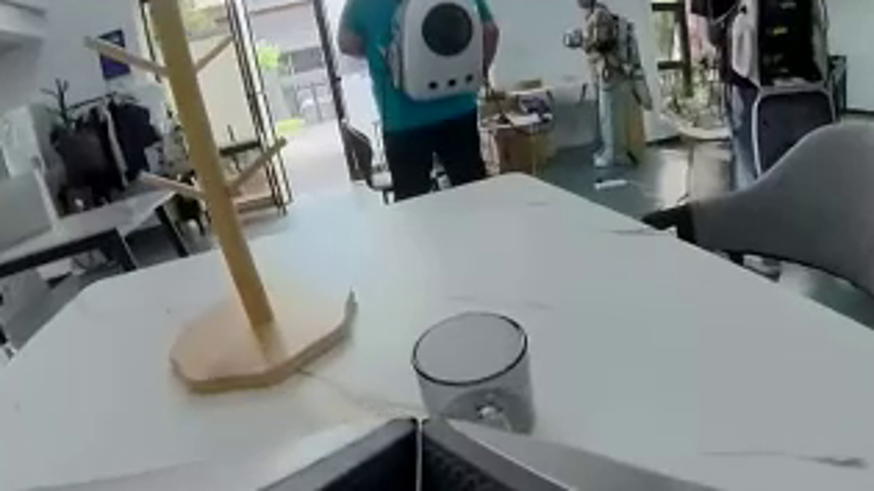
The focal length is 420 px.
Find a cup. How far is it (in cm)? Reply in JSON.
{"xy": [470, 370], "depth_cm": 18.0}
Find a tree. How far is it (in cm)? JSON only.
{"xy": [228, 192], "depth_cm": 29.8}
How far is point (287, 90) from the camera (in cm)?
407.0
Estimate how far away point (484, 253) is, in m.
0.408
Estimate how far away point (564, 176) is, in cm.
349.2
